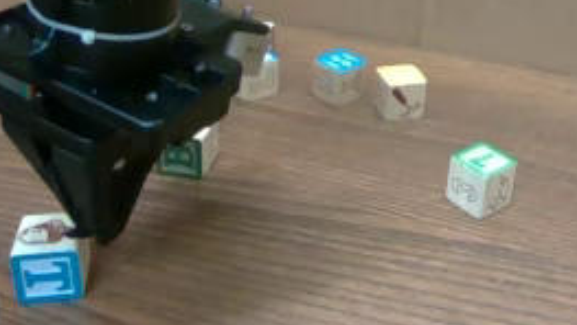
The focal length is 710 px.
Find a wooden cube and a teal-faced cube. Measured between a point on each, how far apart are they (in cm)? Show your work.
Wooden cube: at (49, 255), depth ≈ 33.1 cm
Teal-faced cube: at (341, 66), depth ≈ 53.4 cm
Difference across the image ≈ 15.5 cm
Depth difference = 53.4 - 33.1 = 20.3 cm
Distance = √(difference across the image² + depth difference²) = √(15.5² + 20.3²) = 25.5 cm
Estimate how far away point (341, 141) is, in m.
0.498
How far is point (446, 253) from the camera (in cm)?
39.6
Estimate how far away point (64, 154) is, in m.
0.278
